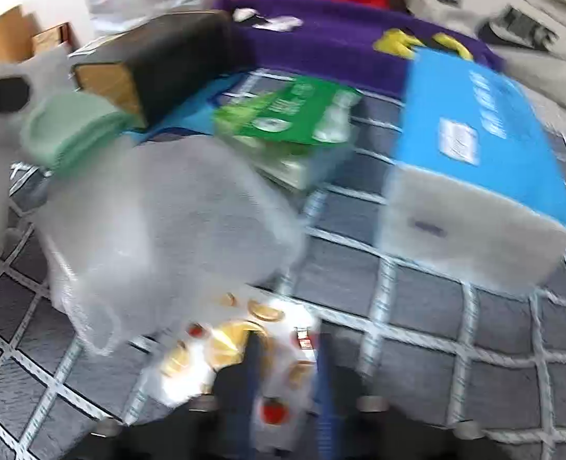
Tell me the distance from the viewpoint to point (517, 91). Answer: 0.157 meters, roughly.
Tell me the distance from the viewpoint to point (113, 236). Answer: 0.114 meters, roughly.
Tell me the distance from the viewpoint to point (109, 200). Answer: 0.120 meters, roughly.
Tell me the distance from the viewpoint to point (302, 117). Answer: 0.172 meters, roughly.
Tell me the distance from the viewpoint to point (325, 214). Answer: 0.164 meters, roughly.
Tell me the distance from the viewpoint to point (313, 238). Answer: 0.153 meters, roughly.
